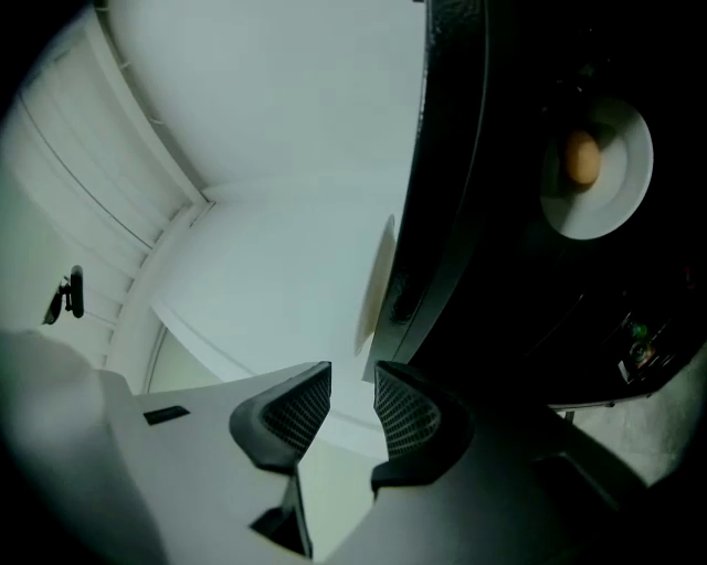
| camera range to the spot at 215,164 | 32.9in |
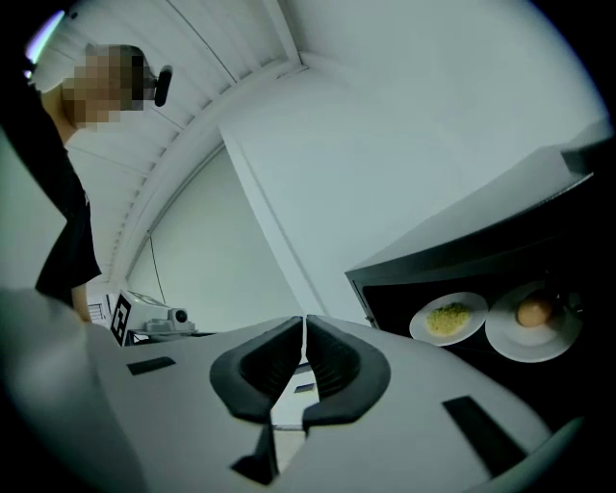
| camera range to the spot at 206,214 | 44.4in |
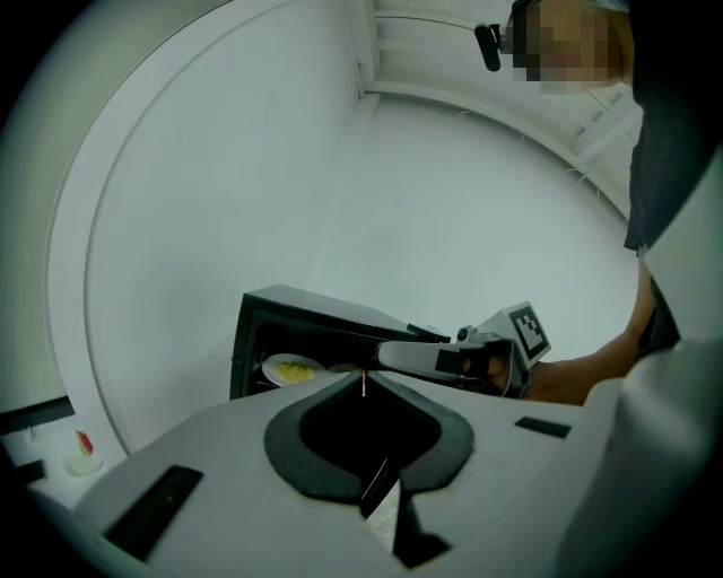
| camera range to the spot at 417,231 | 37.7in |
